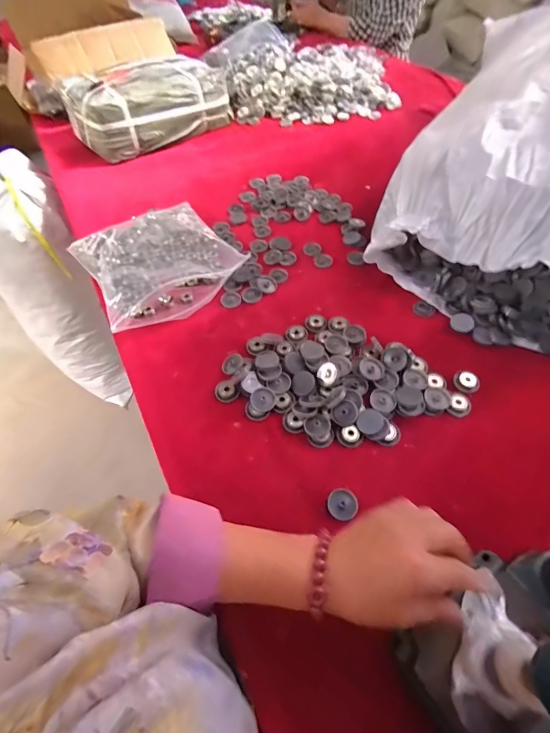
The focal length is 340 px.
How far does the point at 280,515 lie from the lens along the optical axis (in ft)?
1.227

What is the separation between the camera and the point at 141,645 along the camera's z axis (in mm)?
232

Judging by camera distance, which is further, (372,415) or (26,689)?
(372,415)

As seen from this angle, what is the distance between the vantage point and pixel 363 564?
0.883ft

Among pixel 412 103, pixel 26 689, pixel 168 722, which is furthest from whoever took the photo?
pixel 412 103

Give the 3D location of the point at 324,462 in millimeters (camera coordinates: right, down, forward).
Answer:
(61, 118, 420)

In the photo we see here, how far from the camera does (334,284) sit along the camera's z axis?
0.612 metres

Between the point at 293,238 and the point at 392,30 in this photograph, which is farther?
the point at 392,30

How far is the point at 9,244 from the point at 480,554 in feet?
3.805

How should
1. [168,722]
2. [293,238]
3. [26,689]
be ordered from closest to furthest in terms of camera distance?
[26,689] < [168,722] < [293,238]

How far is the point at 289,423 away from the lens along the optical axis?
0.445 meters

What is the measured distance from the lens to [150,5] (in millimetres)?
1606

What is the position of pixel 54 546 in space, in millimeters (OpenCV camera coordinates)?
(-156, 127, 242)

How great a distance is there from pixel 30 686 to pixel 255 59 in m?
1.513

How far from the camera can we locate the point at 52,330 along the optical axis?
1074 mm

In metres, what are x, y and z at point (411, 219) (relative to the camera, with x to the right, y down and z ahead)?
(0.226, -0.243, 0.564)

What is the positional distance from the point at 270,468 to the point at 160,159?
2.839 feet

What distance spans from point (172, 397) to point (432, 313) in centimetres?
42.6

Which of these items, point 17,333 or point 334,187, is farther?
point 17,333

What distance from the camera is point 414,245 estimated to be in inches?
23.96

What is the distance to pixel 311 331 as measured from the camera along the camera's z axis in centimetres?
53.7

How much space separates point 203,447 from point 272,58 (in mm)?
1299

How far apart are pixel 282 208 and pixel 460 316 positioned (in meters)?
0.427
